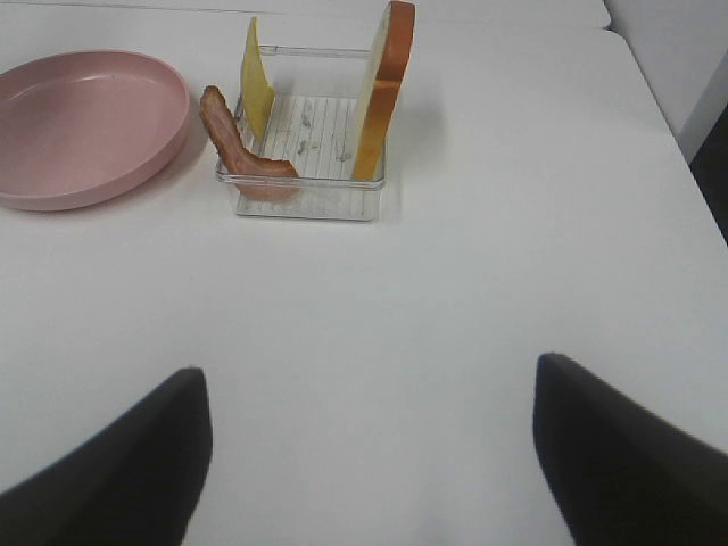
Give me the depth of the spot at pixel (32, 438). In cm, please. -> Roughly 35.4 cm.
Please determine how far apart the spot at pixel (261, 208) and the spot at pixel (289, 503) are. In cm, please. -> roughly 23.2 cm
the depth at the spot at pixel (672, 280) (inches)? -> Close to 17.4 in.
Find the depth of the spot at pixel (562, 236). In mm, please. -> Depth: 469 mm.
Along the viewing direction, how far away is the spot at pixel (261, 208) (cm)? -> The spot at pixel (261, 208) sits about 47.1 cm away.
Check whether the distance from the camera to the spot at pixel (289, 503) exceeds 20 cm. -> Yes.
